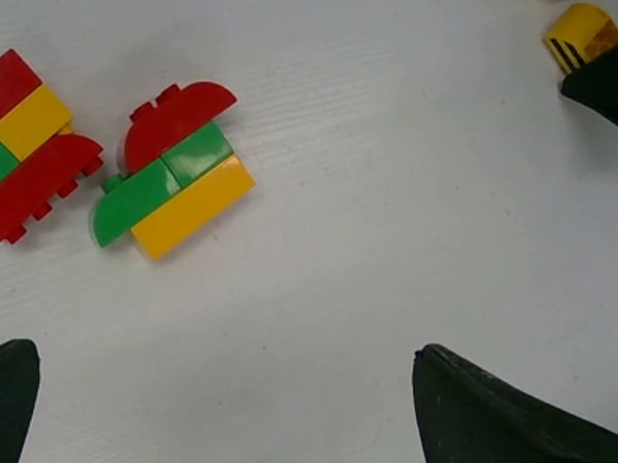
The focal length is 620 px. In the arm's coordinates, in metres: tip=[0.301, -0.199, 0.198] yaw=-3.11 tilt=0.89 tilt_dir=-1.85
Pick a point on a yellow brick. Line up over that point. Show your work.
Yellow brick: at (223, 185)
Where the gripper would land: (110, 301)
Offset right in the image ≈ 0.049 m
Offset up in the image ≈ 0.057 m
Image right, in the arm's axes = (cos(yaw), sin(yaw)) = (cos(-3.11), sin(-3.11)) = (-1.000, -0.032)
Image up, in the arm's axes = (-sin(yaw), cos(yaw)) = (0.032, -1.000)
Move = offset right * image right + offset up * image up = 0.049 * (-1.000, -0.032) + 0.057 * (0.032, -1.000) = (-0.047, -0.059) m
New position = tip + move = (0.301, -0.199) + (-0.047, -0.059) = (0.254, -0.258) m
Distance to move = sqrt((-0.047)^2 + (-0.059)^2) = 0.075 m
Already lined up (within 0.02 m)? 0.075 >= 0.02, so no
